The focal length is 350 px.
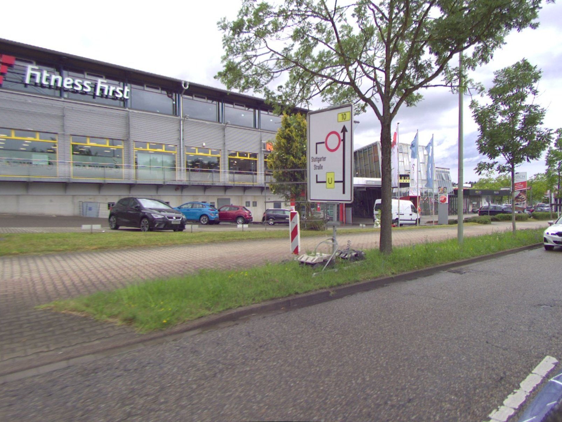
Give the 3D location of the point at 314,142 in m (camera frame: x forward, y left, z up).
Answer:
(7.99, -0.77, 1.52)

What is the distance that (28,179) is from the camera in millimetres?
20823

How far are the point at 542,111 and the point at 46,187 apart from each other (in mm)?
27492

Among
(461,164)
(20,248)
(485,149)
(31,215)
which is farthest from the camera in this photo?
(31,215)

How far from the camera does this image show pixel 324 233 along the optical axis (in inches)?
629

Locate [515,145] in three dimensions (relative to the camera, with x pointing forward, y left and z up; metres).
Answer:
(14.86, -10.02, 2.68)

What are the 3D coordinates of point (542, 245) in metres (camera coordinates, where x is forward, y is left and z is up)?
(14.87, -11.15, -1.43)

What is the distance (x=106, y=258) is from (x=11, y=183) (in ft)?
59.3

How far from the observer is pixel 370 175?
164 feet

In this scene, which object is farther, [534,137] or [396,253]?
[534,137]

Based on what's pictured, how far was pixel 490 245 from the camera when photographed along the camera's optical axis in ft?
39.1

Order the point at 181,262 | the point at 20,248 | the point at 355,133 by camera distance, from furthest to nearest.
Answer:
the point at 20,248 → the point at 181,262 → the point at 355,133

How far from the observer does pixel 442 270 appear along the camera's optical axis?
347 inches

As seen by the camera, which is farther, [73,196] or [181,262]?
[73,196]

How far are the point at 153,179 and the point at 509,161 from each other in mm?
23433

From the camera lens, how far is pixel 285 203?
58.0 ft

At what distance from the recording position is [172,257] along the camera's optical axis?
29.2 ft

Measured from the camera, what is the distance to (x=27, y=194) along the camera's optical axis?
22061mm

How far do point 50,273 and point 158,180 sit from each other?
65.4ft

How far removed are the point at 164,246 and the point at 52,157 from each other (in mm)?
17247

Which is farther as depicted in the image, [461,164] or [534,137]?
[534,137]

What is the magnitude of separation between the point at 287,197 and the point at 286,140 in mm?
2721

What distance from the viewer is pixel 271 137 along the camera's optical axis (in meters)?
18.3
